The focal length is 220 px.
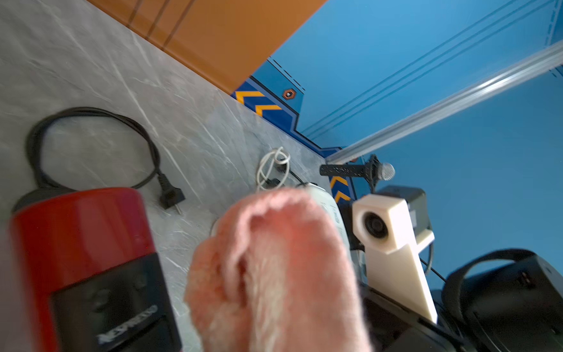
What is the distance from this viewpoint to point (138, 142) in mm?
382

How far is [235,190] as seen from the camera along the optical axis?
1.702 feet

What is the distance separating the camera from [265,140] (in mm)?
685

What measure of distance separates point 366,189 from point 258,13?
0.736 meters

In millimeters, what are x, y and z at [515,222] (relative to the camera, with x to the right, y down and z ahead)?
(664, 123, 617)

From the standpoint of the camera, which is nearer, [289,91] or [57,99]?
[57,99]

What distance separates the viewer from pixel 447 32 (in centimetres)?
56.6

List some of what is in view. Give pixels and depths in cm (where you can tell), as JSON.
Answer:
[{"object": "red machine", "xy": [78, 266], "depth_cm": 13.8}, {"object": "black cable", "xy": [88, 140]}, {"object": "cloth", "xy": [278, 276]}]

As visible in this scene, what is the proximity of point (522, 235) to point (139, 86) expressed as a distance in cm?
101.6

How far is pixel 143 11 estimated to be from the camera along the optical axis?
0.446 m

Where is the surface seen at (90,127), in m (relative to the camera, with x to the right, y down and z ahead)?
(-0.301, -0.072, 0.335)

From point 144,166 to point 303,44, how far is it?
0.457 m

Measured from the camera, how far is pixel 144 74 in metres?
0.439

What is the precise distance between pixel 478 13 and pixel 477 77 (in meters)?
0.252

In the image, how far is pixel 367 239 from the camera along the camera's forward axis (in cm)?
15.7

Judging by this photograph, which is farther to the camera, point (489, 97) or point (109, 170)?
point (489, 97)

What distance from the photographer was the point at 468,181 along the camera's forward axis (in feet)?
2.336

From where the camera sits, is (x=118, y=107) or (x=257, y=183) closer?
(x=118, y=107)
